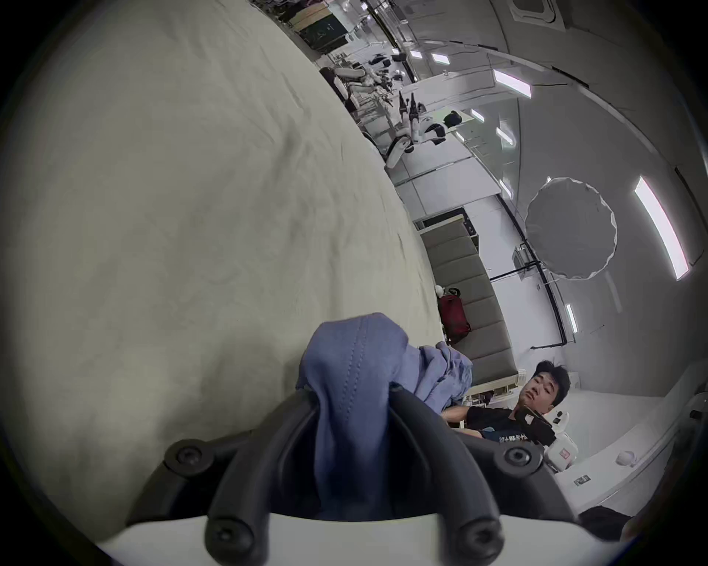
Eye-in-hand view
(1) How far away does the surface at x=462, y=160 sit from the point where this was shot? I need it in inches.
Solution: Its depth is about 112.9 inches.
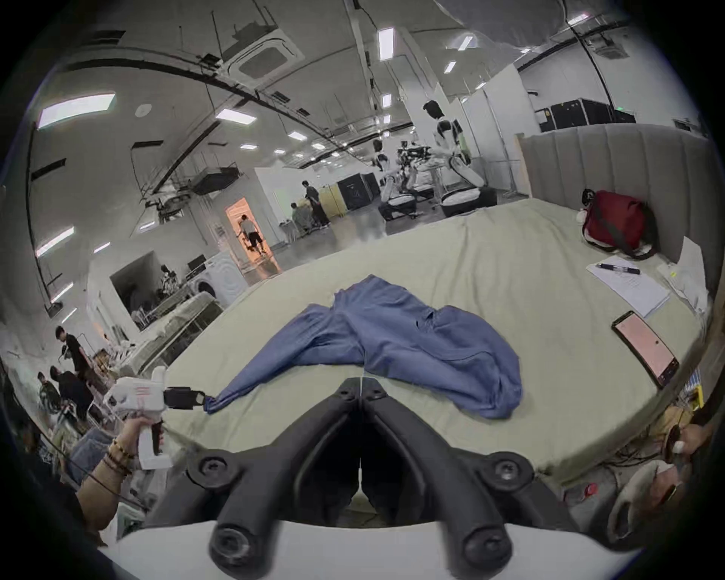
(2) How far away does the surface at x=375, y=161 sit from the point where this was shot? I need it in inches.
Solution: Its depth is about 134.1 inches.
